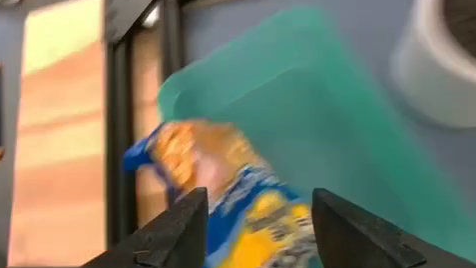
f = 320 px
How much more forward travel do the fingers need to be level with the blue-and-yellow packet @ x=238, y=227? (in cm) Around 3.2 centimeters forward.
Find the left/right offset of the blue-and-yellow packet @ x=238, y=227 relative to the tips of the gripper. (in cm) Roughly 0.7 centimeters to the left for the blue-and-yellow packet @ x=238, y=227.
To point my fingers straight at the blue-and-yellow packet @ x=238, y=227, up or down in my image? It's down.
